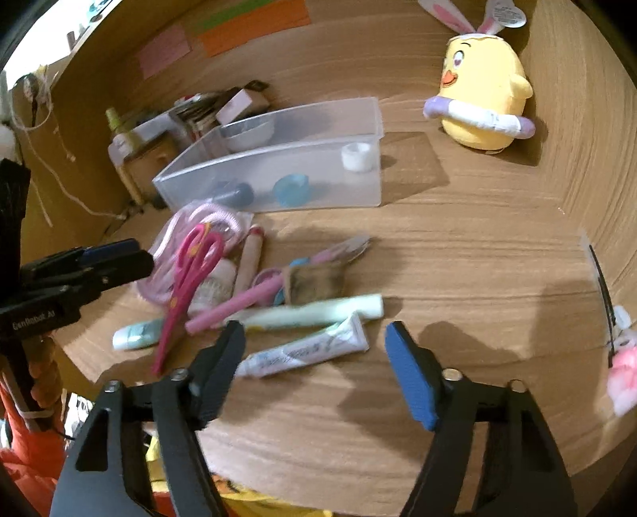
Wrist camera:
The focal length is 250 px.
[INFO] how much farther point (x=309, y=65) is than the pale green tube at (x=319, y=312): 0.171 meters
[INFO] deeper object, the dark cylinder at (x=235, y=193) vs the wooden table at (x=458, y=255): The dark cylinder
[INFO] Euclidean distance the pale green tube at (x=319, y=312) to the dark cylinder at (x=235, y=193): 0.165 meters
[INFO] distance from the white toothpaste tube at (x=307, y=352) to the white cap at (x=357, y=157): 0.153 meters
[INFO] the white cap at (x=357, y=157) or the white toothpaste tube at (x=307, y=352) in front: The white toothpaste tube
[INFO] the pink pen at (x=235, y=304) depth value: 0.151 meters
